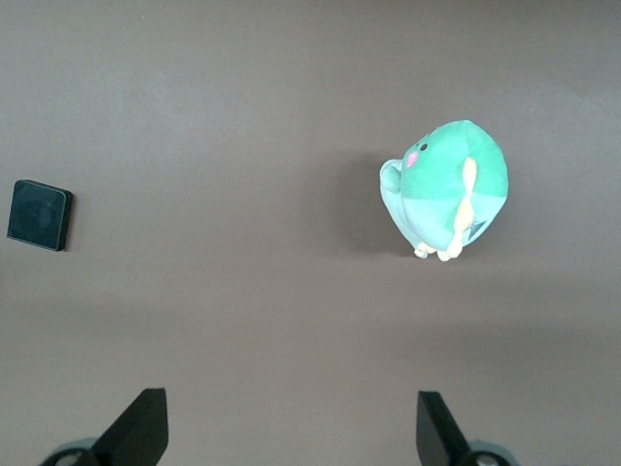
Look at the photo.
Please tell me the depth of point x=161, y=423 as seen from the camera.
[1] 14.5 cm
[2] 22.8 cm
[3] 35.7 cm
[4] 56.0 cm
[1]
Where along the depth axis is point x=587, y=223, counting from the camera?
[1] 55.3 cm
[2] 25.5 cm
[1]
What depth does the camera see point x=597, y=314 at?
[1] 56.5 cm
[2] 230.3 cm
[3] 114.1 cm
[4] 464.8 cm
[1]
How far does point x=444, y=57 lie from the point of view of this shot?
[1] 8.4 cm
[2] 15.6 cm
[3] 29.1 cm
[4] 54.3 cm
[4]
